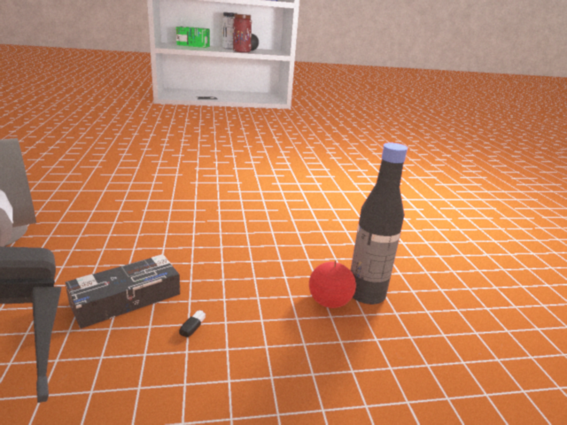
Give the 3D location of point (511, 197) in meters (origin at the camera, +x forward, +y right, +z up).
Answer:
(1.035, 0.570, 0.039)

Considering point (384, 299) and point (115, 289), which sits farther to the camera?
point (384, 299)

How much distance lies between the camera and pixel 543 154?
4.624 feet

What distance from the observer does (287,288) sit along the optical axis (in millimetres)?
629

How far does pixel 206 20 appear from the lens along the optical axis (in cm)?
179.0

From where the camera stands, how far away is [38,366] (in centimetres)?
28.7

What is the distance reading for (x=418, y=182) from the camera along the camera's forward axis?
1.08m

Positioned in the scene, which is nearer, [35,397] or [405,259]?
[35,397]

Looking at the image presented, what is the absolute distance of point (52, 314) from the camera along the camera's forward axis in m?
0.33

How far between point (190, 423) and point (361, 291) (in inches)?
11.62

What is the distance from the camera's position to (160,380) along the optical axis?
0.46 metres

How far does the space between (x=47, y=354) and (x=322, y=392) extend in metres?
0.29

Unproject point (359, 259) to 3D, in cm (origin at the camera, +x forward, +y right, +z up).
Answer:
(59.0, 10.8, -6.7)

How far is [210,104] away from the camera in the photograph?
170.5cm

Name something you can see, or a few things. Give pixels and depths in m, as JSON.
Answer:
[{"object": "plug", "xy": [191, 324], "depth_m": 0.525}, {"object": "bottle", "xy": [379, 229], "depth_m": 0.555}, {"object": "box", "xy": [121, 289], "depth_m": 0.538}]

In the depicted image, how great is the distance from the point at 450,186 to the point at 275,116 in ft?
2.57

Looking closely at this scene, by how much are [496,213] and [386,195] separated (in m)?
0.52

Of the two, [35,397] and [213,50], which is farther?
[213,50]
